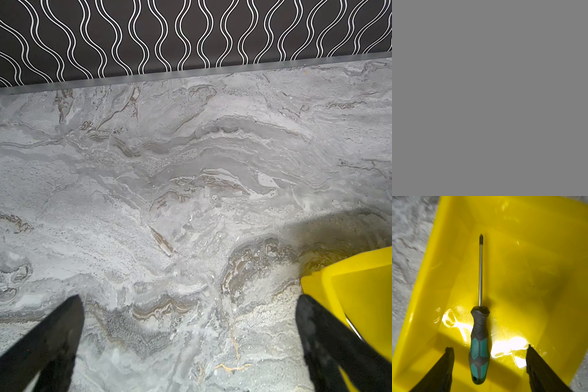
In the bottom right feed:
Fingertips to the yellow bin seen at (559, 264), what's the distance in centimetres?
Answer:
15.1 cm
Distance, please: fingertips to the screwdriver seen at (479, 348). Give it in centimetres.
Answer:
5.6 cm
